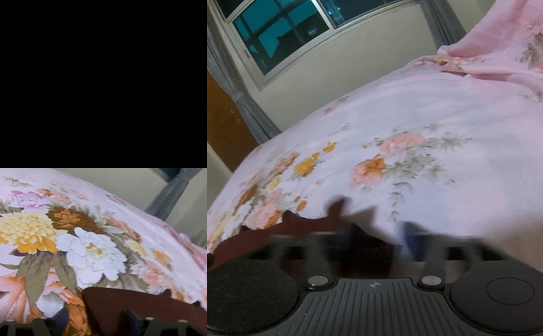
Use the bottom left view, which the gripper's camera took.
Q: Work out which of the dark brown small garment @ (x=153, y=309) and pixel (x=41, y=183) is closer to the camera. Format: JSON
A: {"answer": "dark brown small garment @ (x=153, y=309)"}
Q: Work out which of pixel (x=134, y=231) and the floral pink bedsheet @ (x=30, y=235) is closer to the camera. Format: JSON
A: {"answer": "floral pink bedsheet @ (x=30, y=235)"}
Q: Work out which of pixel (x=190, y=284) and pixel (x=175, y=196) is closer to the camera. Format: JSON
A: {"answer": "pixel (x=190, y=284)"}
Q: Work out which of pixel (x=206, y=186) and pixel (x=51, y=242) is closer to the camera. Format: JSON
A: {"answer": "pixel (x=51, y=242)"}
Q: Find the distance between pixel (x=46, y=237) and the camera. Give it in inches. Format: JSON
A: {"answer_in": 8.3}
